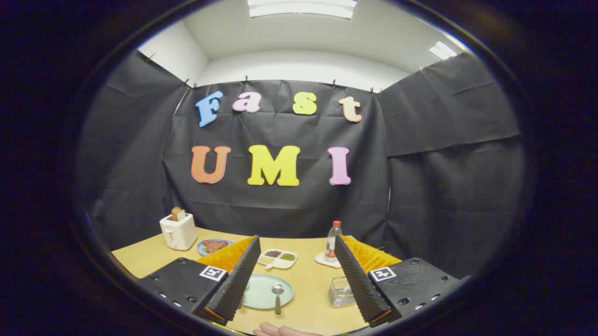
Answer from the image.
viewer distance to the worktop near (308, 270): 18.8 inches.
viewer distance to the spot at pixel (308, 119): 42.3 inches.
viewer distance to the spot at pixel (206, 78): 38.4 inches.
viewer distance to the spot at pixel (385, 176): 40.1 inches.
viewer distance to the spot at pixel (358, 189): 41.4 inches.
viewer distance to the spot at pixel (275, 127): 40.4 inches.
